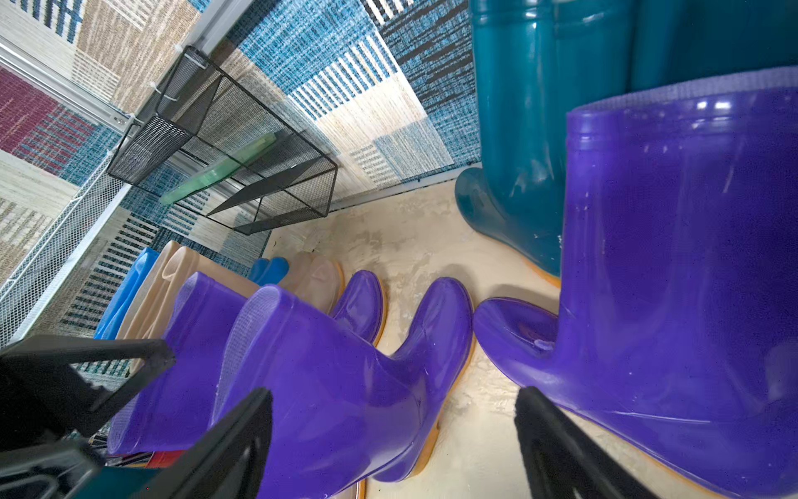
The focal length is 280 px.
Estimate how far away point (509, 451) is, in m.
0.306
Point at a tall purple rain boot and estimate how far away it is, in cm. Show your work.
Position in the image: (669, 356)
Opposite edges: (636, 93), (636, 445)
Size in pixels = 445 - 93 = 352 px
Physical size ~ 24.6 cm
Distance from the camera = focal length * physical size / size in pixels = 280 * 24.6 / 352 = 19.6 cm
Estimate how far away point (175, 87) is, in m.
0.486
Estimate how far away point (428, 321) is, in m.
0.372
